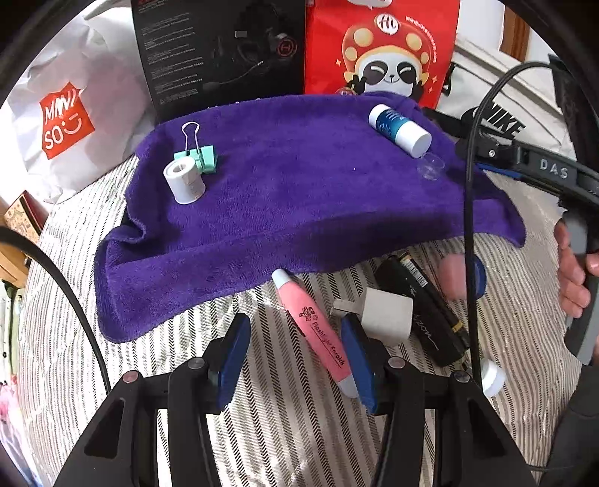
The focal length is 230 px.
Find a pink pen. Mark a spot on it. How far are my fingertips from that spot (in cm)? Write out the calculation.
Where the fingertips would meet: pixel (295, 319), depth ≈ 13.1 cm
Pink pen: pixel (313, 328), depth ≈ 12.1 cm
Forward = object depth - fingertip depth = 12.1 - 13.1 = -1.0 cm
Right of the fingertips ≈ 1.0 cm
Down from the fingertips ≈ 0.2 cm
Total distance = √(forward² + right² + down²) = √((-1.0)² + 1.0² + 0.2²) = 1.4 cm
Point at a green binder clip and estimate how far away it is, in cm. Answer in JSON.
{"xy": [204, 157], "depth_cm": 18.9}
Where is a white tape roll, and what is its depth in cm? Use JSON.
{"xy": [184, 180], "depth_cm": 15.9}
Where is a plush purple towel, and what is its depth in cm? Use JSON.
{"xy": [300, 195], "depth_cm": 18.0}
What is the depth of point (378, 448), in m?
0.09
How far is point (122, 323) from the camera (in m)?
0.12
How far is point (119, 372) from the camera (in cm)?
11.1
